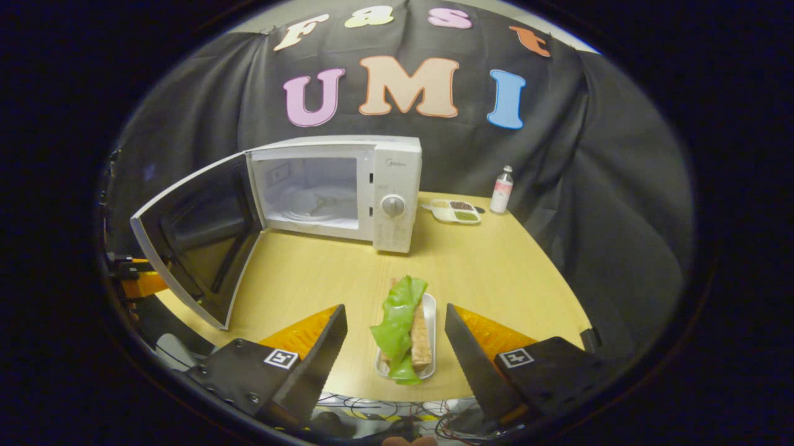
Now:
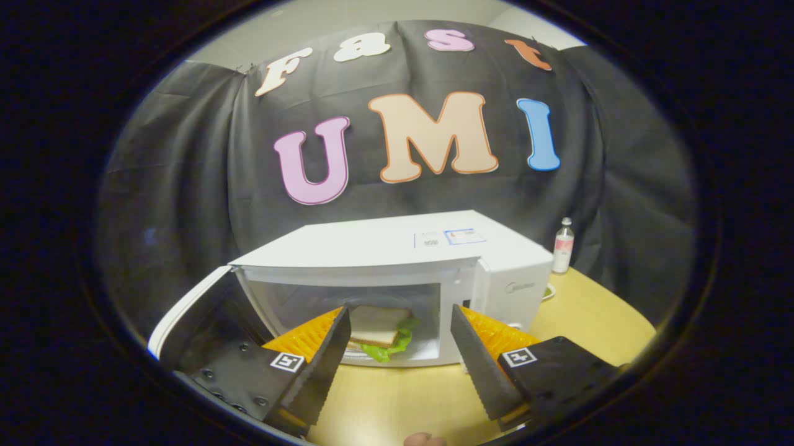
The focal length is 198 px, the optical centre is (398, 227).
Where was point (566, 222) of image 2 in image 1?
[507, 168]
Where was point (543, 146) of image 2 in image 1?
[507, 108]
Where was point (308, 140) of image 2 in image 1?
[311, 83]
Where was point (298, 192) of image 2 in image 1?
[297, 117]
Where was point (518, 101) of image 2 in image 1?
[493, 71]
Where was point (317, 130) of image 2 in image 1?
[319, 76]
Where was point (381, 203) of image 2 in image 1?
[358, 129]
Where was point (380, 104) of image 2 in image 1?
[369, 62]
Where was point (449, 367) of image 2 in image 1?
[365, 244]
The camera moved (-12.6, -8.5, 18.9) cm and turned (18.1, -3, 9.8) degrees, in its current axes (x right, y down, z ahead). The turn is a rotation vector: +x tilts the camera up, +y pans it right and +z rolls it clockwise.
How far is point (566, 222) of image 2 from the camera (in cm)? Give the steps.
Same point in image 1: (507, 168)
Lens distortion: too large to triangulate
Estimated depth ≈ 43.8 cm
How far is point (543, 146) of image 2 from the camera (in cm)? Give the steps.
Same point in image 1: (507, 108)
Lens distortion: too large to triangulate
Estimated depth ≈ 49.7 cm
